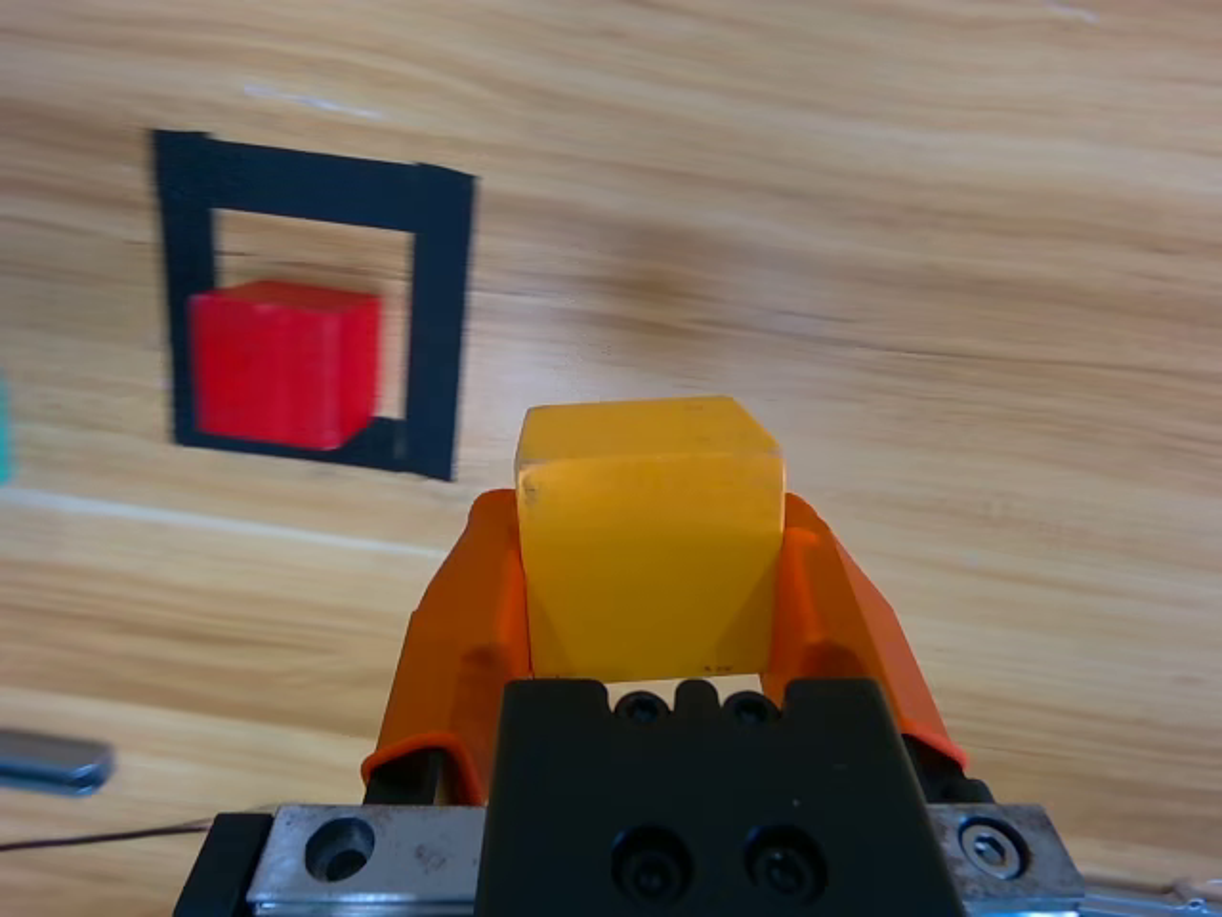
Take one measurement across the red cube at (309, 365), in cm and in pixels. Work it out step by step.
Real span ≈ 5.6 cm
Opposite edges: (193, 365), (382, 365)
Span in the image = 382 - 193 = 189 px
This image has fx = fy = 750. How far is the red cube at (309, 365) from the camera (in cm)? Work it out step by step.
Depth = focal length * real span / span in the image = 750 * 5.6 / 189 = 22.2 cm
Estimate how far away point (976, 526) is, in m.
0.262
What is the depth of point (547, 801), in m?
0.066
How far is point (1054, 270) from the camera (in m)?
0.230
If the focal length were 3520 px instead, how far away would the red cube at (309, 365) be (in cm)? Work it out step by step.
Depth = focal length * real span / span in the image = 3520 * 5.6 / 189 = 104.3 cm
